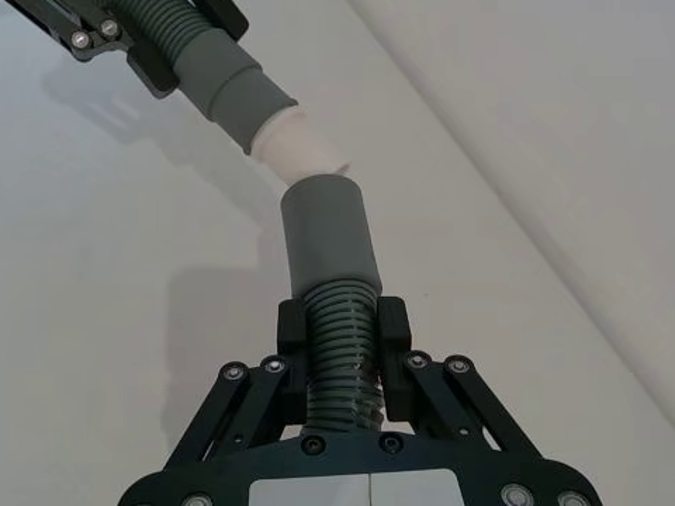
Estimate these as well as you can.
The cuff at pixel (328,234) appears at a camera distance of 172 mm.
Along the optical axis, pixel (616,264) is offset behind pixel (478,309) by 69 mm.
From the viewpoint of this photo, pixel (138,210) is 254 mm away.
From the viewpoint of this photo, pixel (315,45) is 372 mm away.
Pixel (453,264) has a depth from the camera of 308 mm.
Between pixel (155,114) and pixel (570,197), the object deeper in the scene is pixel (570,197).
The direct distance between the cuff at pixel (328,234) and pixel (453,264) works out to 152 mm.
